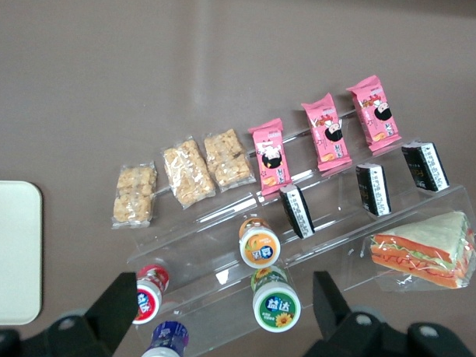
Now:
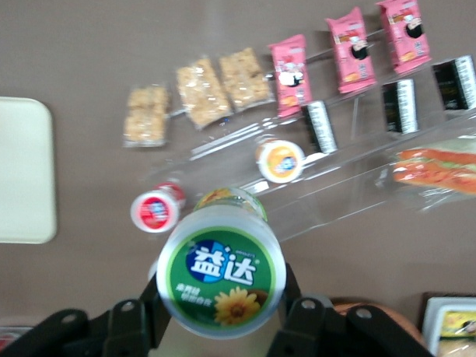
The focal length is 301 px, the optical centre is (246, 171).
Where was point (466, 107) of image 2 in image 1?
[435, 189]
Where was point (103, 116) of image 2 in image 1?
[92, 195]
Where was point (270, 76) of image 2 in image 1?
[252, 152]
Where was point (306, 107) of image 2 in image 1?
[284, 194]
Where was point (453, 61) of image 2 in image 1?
[419, 148]
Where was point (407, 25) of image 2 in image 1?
[376, 109]
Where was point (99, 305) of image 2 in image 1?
out of view
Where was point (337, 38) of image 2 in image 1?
[312, 122]
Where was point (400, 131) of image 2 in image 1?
[374, 213]
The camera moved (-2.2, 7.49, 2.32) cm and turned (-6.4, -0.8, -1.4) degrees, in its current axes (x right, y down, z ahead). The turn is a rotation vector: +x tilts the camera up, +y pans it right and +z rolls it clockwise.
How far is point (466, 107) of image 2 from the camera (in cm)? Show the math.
In image 1: (435, 189)
Lens distortion: small
Without the rotation = (435, 189) rotated by (6.4, 0.8, 1.4) degrees = (441, 160)
Parallax in y = 160 - 107 = 53 px
Pixels from centre = 160 - 171 = -11 px
Depth = (focal length * move down - pixels from centre * move ahead) / parallax = (301 * 7.49 - (-11) * 2.32) / 53 = (2254.49 - (-25.52)) / 53 = 2280.01 / 53 = 43.0 cm
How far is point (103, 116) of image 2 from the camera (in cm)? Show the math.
In image 1: (92, 195)
Lens distortion: small
Without the rotation = (92, 195) rotated by (6.4, 0.8, 1.4) degrees = (97, 158)
Parallax in y = 158 - 116 = 42 px
Pixels from centre = 158 - 171 = -13 px
Depth = (focal length * move down - pixels from centre * move ahead) / parallax = (301 * 7.49 - (-13) * 2.32) / 42 = (2254.49 - (-30.16)) / 42 = 2284.65 / 42 = 54.4 cm
